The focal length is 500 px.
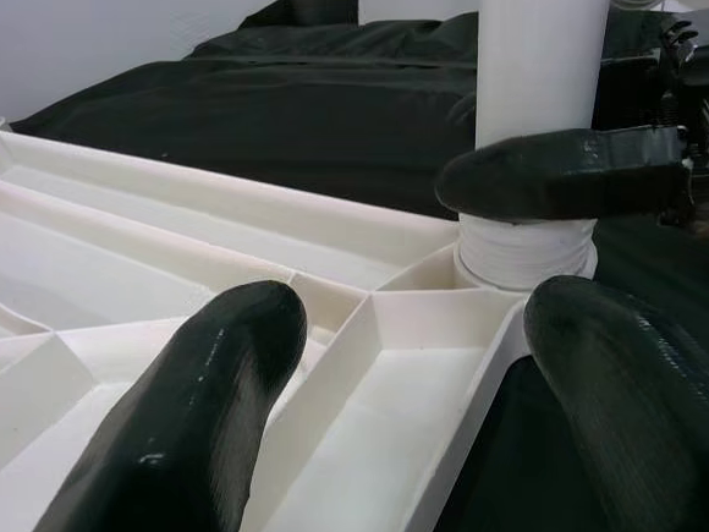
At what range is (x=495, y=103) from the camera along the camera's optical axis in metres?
0.17

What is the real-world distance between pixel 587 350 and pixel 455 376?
0.12 m

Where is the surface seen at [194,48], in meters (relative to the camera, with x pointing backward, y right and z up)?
(-0.673, -0.214, 0.293)

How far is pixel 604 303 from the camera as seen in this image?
0.08 meters

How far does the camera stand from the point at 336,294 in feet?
0.69

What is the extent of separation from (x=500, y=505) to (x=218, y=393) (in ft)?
0.45

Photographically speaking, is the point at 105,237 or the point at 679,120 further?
the point at 105,237

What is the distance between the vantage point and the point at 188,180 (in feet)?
1.04

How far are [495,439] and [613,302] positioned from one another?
12.0cm

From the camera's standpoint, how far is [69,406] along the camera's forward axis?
21.4 cm

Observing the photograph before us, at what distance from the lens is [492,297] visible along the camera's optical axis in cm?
19.5

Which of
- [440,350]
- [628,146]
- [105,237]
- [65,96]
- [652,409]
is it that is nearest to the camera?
[652,409]

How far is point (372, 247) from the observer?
0.27m

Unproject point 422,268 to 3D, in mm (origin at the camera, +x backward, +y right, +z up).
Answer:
(-221, 30, -1)

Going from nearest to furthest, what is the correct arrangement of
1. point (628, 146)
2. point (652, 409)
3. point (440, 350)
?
point (652, 409)
point (628, 146)
point (440, 350)

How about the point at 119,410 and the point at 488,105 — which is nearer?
the point at 119,410

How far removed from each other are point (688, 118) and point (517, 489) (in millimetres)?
133

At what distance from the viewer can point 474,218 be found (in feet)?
0.62

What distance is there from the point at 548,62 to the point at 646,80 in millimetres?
45

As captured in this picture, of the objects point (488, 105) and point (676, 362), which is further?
point (488, 105)

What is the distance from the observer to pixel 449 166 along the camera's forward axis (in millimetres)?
181

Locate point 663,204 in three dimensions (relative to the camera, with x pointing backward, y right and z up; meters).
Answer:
(-0.152, 0.097, 0.019)

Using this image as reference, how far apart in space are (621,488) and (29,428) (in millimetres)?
218
